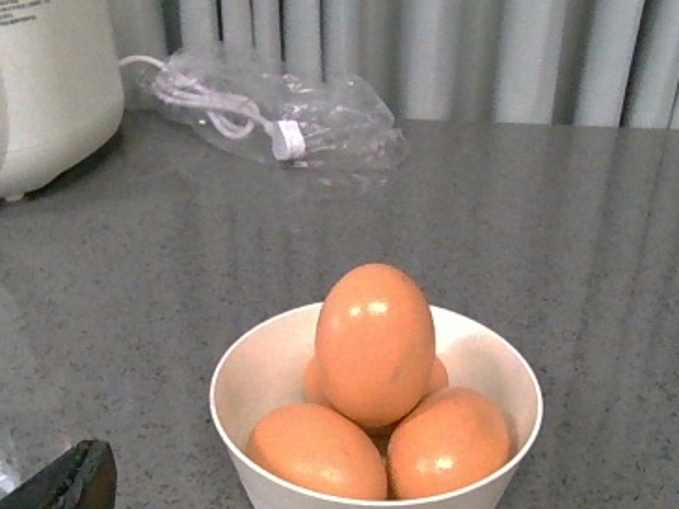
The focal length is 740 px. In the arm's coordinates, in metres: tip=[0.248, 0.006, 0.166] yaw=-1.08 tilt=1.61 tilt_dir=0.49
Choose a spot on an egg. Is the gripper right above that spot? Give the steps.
Egg: at (372, 340)
Where the gripper would land: below the picture
Offset right in the picture ≈ 0.001 m
Offset up in the picture ≈ 0.137 m
Picture right, in the arm's axes = (cos(yaw), sin(yaw)) = (cos(-1.08), sin(-1.08)) = (0.471, -0.882)
Picture up, in the arm's axes = (-sin(yaw), cos(yaw)) = (0.882, 0.471)
Move = offset right · picture right + offset up · picture up = 0.001 · (0.471, -0.882) + 0.137 · (0.882, 0.471) = (0.121, 0.064) m
Goal = tip + move = (0.248, 0.006) + (0.121, 0.064) = (0.369, 0.070) m
Length of the move = √(0.121² + 0.064²) = 0.137 m
Lined up (within 0.02 m)? 0.137 ≥ 0.02, so no
